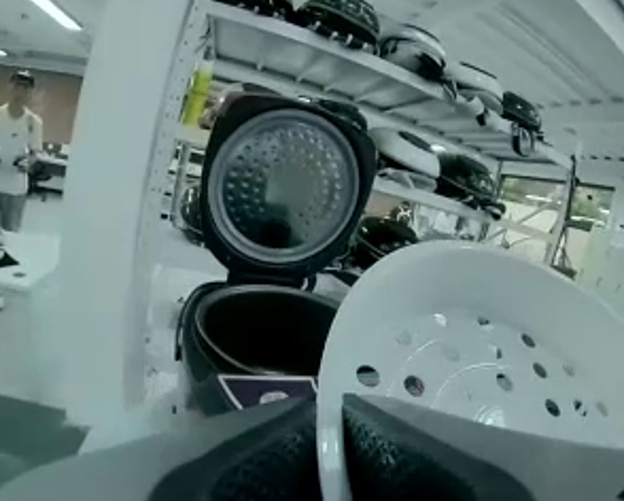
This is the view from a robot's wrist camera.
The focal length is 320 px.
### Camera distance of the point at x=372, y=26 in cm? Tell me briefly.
Around 100.1 centimetres.

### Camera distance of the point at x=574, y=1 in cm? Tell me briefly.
Around 109.6 centimetres.

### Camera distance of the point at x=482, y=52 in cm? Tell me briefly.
Around 239.0 centimetres.

